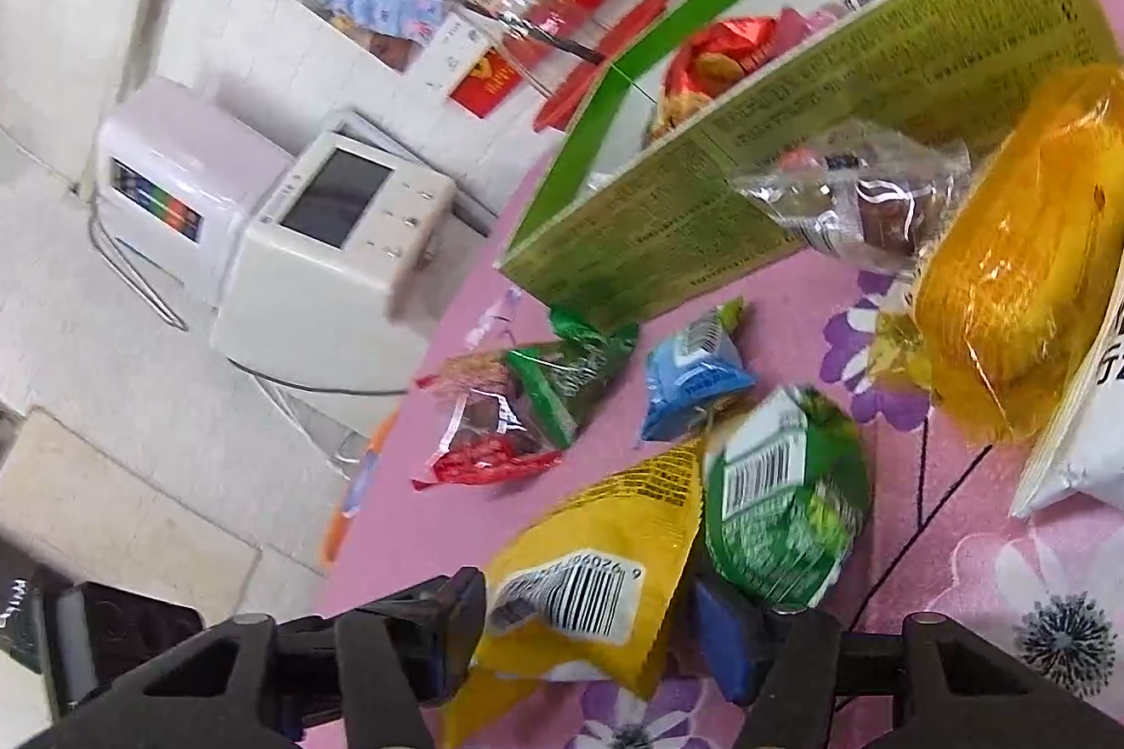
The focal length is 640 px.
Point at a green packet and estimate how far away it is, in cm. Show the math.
Location: (564, 376)
Edges: (535, 344), (605, 391)
Span in the image = √((605 − 535)² + (391 − 344)²) = 84 px
Actual span ≈ 3.9 cm
Depth = focal length × actual span ÷ span in the image = 640 × 3.9 ÷ 84 = 29.7 cm
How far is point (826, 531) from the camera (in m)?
0.110
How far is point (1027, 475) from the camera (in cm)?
10.7
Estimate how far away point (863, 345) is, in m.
0.186
